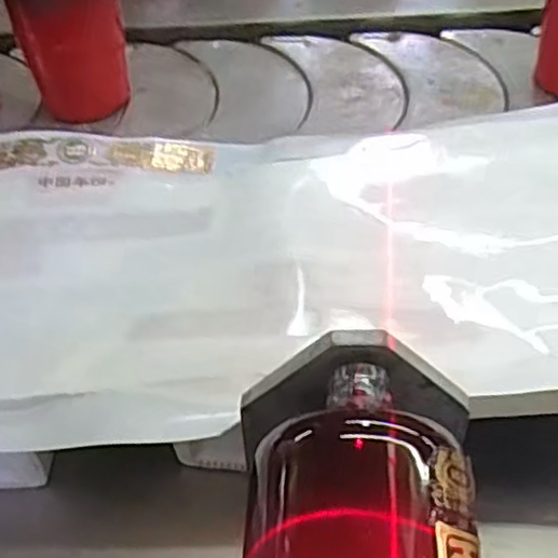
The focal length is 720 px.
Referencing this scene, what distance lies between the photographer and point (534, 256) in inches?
17.21

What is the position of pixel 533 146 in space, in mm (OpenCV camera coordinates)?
(160, -79, 492)

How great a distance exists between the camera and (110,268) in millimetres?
445

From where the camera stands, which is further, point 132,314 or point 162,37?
point 162,37

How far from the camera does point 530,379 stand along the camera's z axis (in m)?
0.37

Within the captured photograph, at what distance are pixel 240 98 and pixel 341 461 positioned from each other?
1.418ft

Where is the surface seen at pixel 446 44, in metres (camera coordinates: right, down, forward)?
(0.138, -0.188, 0.662)

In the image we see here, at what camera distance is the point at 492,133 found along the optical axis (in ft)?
1.65

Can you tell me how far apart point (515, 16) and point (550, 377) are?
0.41 meters

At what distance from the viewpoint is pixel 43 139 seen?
20.38 inches

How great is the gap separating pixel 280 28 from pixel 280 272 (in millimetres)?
335

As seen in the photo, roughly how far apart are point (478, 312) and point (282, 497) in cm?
20.1

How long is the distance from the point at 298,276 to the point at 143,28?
36.9 centimetres

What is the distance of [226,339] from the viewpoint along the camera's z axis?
1.261ft

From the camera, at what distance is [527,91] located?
62.2cm

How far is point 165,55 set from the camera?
0.67 m

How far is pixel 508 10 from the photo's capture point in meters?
0.68

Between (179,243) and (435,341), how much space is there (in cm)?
16.8

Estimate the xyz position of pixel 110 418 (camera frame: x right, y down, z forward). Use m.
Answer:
(-0.079, 0.065, 0.327)
